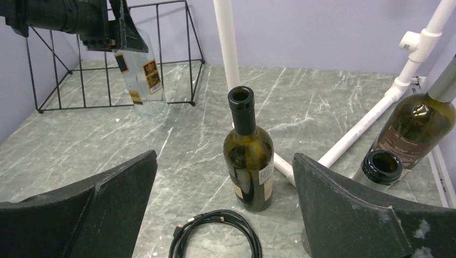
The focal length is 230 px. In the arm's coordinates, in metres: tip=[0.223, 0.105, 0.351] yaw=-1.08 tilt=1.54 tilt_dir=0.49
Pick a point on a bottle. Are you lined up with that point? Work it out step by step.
Bottle: at (247, 144)
Where the gripper would land if lowered straight down: (258, 256)
Offset right in the image: about 0.006 m (measured in the arm's xy plane; from this camera angle, the point appears left of the landing spot)
Offset up in the image: about 0.099 m
Image right, in the arm's axes = (cos(yaw), sin(yaw)) = (cos(-1.08), sin(-1.08)) = (0.471, -0.882)
Image up, in the arm's axes = (-sin(yaw), cos(yaw)) = (0.882, 0.471)
Move = offset right * image right + offset up * image up = 0.006 * (0.471, -0.882) + 0.099 * (0.882, 0.471) = (0.090, 0.041) m
Target = tip + move = (0.223, 0.105) + (0.090, 0.041) = (0.313, 0.146) m
Distance to move = sqrt(0.090^2 + 0.041^2) = 0.099 m
Lined up (within 0.02 m)? 0.099 >= 0.02, so no
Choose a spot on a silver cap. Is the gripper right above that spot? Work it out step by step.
Silver cap: at (442, 91)
Where the gripper would land if lowered straight down: (258, 256)
Offset right in the image: about 0.260 m
Offset up in the image: about 0.142 m
Image right, in the arm's axes = (cos(yaw), sin(yaw)) = (cos(-1.08), sin(-1.08)) = (0.471, -0.882)
Image up, in the arm's axes = (-sin(yaw), cos(yaw)) = (0.882, 0.471)
Move = offset right * image right + offset up * image up = 0.260 * (0.471, -0.882) + 0.142 * (0.882, 0.471) = (0.248, -0.162) m
Target = tip + move = (0.223, 0.105) + (0.248, -0.162) = (0.471, -0.057) m
Distance to move = sqrt(0.248^2 + (-0.162)^2) = 0.296 m
Lined up (within 0.02 m)? 0.296 >= 0.02, so no
